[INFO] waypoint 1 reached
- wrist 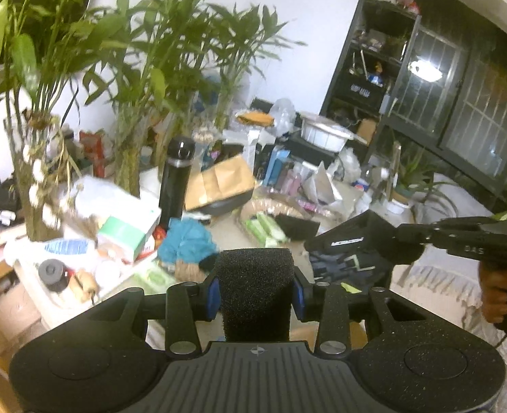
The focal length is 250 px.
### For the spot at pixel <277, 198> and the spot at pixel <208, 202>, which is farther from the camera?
the spot at pixel <277, 198>

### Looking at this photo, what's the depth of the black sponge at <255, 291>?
120 millimetres

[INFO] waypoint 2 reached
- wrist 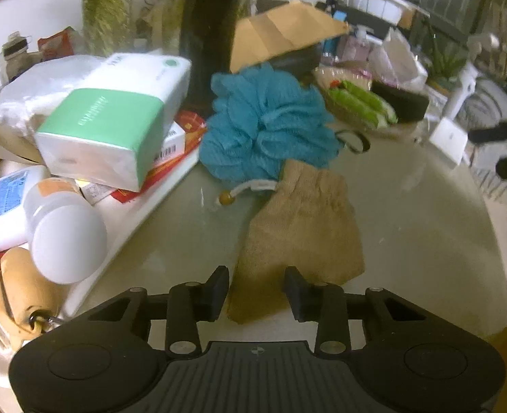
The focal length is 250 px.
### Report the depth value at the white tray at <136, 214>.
177 millimetres

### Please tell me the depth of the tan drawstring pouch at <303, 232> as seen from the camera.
180 millimetres

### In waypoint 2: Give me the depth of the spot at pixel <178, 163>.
220 millimetres

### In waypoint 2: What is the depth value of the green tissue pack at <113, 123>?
142 millimetres

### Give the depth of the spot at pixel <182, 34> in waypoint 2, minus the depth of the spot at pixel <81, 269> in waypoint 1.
-165 millimetres

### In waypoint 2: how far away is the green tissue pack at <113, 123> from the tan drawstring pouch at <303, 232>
153 millimetres

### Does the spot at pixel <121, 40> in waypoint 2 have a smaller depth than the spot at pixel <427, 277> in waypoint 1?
yes

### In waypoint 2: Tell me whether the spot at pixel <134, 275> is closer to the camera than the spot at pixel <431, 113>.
yes

